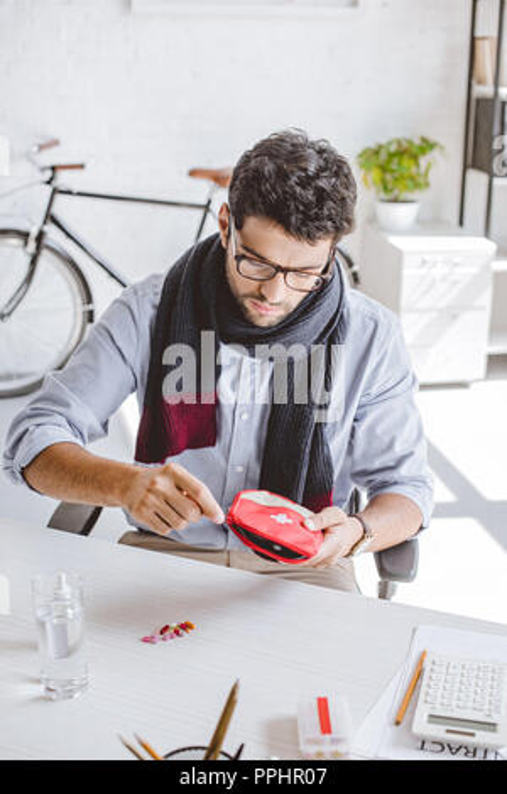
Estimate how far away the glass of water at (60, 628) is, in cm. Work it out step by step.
Opposite edges: (55, 573), (66, 698)
Physical span across the line of sight ~ 14.6 cm
Span in the image = sqrt((66 - 55)**2 + (698 - 573)**2) = 125 px
Focal length ~ 1020 px
Depth = focal length * physical span / span in the image = 1020 * 14.6 / 125 = 119.1 cm
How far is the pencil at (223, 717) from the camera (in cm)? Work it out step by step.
Opposite edges: (238, 682), (208, 760)
Physical span across the line of sight ~ 8.3 cm
Span in the image = sqrt((238 - 208)**2 + (760 - 682)**2) = 84 px
Depth = focal length * physical span / span in the image = 1020 * 8.3 / 84 = 100.8 cm
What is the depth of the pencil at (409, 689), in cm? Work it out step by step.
Opposite edges: (426, 651), (396, 726)
Physical span across the line of sight ~ 9.2 cm
Span in the image = sqrt((426 - 396)**2 + (726 - 651)**2) = 81 px
Depth = focal length * physical span / span in the image = 1020 * 9.2 / 81 = 115.9 cm
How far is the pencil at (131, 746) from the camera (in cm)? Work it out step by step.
Opposite edges: (121, 735), (145, 761)
Physical span across the line of sight ~ 3.5 cm
Span in the image = sqrt((145 - 121)**2 + (761 - 735)**2) = 35 px
Depth = focal length * physical span / span in the image = 1020 * 3.5 / 35 = 102.0 cm
